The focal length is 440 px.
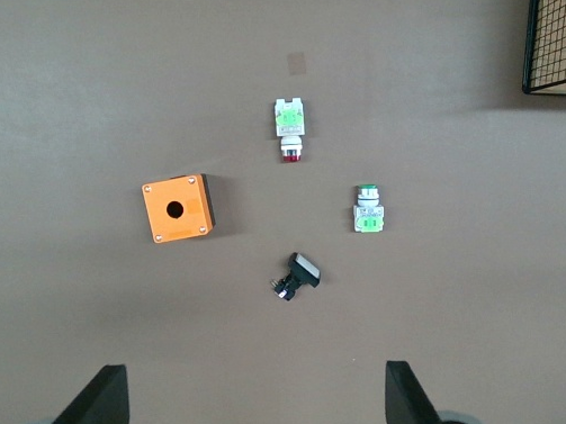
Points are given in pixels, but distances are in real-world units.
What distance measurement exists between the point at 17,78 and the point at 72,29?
0.332 feet

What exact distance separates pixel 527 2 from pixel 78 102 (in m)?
0.620

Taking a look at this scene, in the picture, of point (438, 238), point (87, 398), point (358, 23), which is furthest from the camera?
point (438, 238)

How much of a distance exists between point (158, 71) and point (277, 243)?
286 mm

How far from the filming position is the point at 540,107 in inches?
23.24

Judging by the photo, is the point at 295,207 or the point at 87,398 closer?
the point at 87,398

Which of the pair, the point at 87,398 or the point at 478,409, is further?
the point at 478,409

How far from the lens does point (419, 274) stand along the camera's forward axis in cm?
62.4

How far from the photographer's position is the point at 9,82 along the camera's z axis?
59.2cm

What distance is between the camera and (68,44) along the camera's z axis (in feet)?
1.916

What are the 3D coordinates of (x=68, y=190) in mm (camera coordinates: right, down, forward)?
(-302, -30, 612)

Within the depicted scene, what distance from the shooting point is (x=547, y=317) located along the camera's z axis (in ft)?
2.073

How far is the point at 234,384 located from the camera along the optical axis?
2.134 ft

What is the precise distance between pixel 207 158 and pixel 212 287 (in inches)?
7.28

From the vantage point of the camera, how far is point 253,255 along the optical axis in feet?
2.044

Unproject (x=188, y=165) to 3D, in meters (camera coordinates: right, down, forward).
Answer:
(-0.131, -0.064, 0.606)

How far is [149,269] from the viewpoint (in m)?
0.627

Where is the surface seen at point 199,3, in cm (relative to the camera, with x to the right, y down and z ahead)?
(-11.1, -27.7, 57.5)

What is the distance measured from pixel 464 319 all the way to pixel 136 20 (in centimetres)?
62.1

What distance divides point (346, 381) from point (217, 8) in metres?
0.559

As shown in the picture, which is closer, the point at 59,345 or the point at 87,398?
the point at 87,398

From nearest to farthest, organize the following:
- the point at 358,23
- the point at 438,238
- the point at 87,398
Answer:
1. the point at 87,398
2. the point at 358,23
3. the point at 438,238

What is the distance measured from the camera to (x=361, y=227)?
58.8cm
